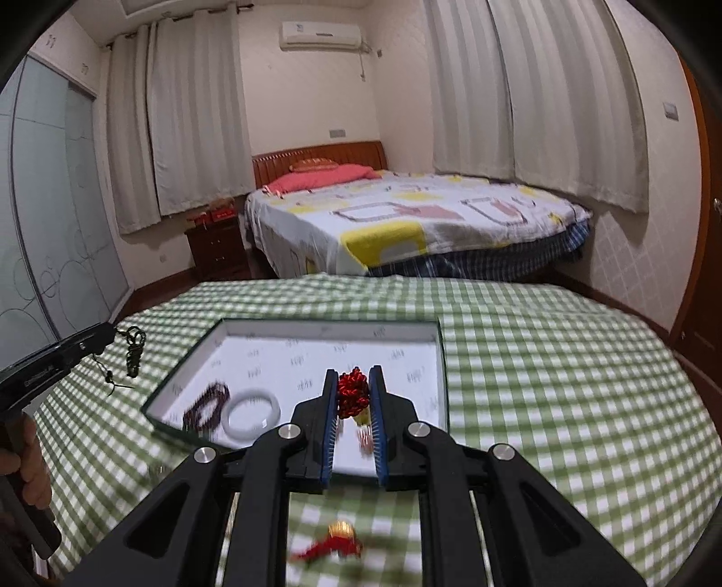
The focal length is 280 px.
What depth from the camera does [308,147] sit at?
7.698 feet

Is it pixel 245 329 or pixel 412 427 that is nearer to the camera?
pixel 412 427

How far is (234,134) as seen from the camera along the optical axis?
1.93 meters

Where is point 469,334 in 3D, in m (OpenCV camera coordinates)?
(0.164, 0.035, 0.361)

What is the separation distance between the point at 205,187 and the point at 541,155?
2575mm

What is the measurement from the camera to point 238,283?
68.6 cm

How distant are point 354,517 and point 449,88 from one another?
7.727 ft

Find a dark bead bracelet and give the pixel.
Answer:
[205,404]

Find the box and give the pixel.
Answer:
[440, 376]

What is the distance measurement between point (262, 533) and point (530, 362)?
353 mm

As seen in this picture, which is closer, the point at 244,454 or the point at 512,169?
the point at 244,454

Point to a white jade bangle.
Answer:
(251, 411)

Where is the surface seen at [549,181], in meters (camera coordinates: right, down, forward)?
(1.133, -0.734, 1.154)

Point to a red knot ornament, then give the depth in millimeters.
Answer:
(354,395), 114 millimeters

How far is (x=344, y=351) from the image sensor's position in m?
0.36

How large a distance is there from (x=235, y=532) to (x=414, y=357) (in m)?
0.31

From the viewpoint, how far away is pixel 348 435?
0.818 feet

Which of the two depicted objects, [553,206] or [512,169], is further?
[512,169]

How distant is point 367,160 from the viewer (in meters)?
2.63

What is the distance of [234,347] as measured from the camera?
1.304 feet

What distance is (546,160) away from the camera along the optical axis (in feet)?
3.67

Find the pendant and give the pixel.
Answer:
(133, 350)

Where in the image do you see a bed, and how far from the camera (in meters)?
(406,226), 0.651 meters
